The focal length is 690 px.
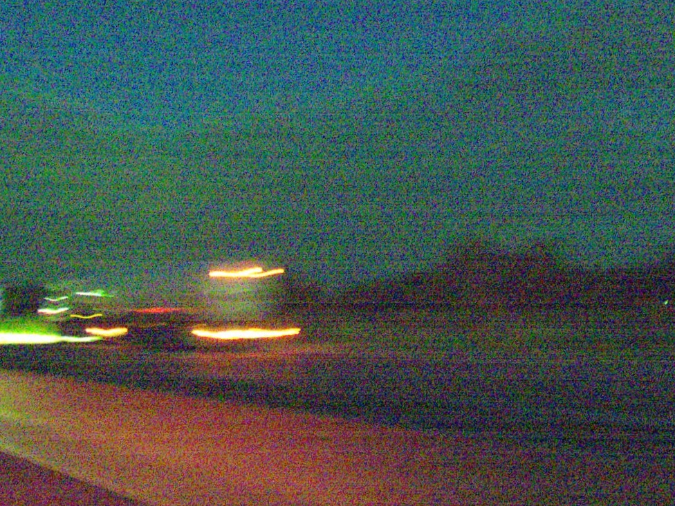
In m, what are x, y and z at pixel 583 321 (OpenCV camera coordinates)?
(9.69, 2.63, 26.64)

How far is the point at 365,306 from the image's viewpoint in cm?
4151

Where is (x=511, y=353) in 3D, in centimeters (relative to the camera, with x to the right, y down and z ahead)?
(612, 343, 2380)

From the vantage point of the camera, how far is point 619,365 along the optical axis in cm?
1798

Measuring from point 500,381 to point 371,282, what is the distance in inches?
1112

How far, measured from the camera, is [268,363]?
20.7 meters

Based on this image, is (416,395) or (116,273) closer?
(416,395)

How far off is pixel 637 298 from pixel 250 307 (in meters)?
18.4

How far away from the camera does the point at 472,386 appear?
544 inches

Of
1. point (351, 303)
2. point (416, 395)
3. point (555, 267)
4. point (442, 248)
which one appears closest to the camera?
point (416, 395)

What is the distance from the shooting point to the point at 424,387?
1387 cm

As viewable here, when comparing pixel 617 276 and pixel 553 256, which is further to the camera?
pixel 553 256

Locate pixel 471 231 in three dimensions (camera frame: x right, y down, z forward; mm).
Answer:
(7400, -1164, 37917)

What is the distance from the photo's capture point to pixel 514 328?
2802 cm

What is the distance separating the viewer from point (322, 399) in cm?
1227

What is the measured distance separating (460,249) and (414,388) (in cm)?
2565

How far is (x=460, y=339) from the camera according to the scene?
2866cm

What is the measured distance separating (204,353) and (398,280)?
1930 cm

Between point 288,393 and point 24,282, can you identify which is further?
point 24,282

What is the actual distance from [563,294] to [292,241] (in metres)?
17.3

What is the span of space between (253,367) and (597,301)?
783 inches

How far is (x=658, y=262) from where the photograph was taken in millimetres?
31192

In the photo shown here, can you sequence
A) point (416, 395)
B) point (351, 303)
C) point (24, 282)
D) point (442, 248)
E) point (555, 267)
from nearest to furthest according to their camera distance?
point (416, 395)
point (555, 267)
point (442, 248)
point (351, 303)
point (24, 282)
